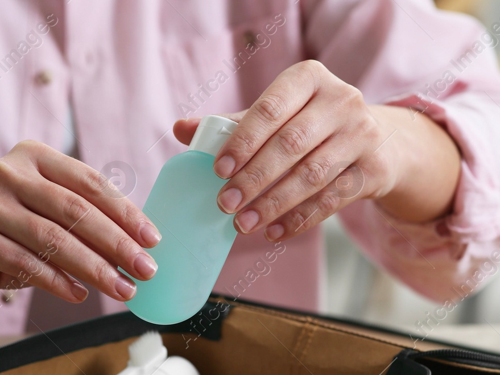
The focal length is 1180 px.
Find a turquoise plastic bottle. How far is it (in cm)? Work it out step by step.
Pixel: (187, 230)
Endpoints: (167, 324), (211, 115)
Apparent size = √((211 - 167)² + (324 - 115)²) = 214 px
Physical size ≈ 13.1 cm
Distance from the camera = focal length · physical size / apparent size = 1180 · 13.1 / 214 = 72.2 cm
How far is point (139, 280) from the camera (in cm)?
73.4
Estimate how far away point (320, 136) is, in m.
0.760
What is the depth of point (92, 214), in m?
0.717
